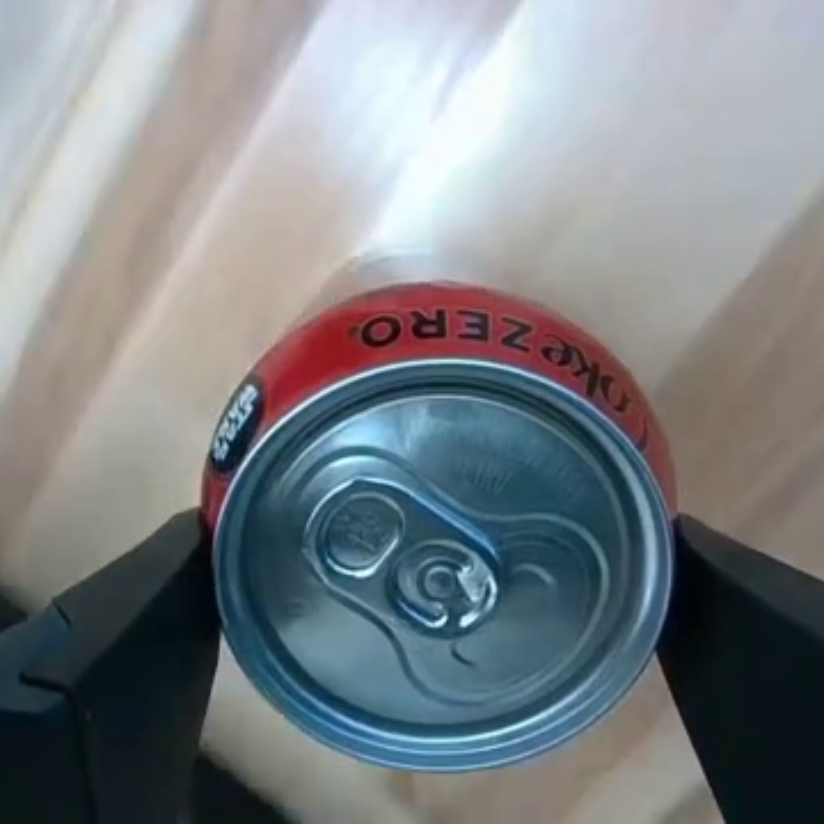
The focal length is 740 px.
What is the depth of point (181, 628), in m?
0.083
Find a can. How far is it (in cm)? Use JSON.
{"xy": [440, 495], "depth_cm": 8.5}
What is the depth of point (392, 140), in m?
0.202
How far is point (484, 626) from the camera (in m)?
0.089
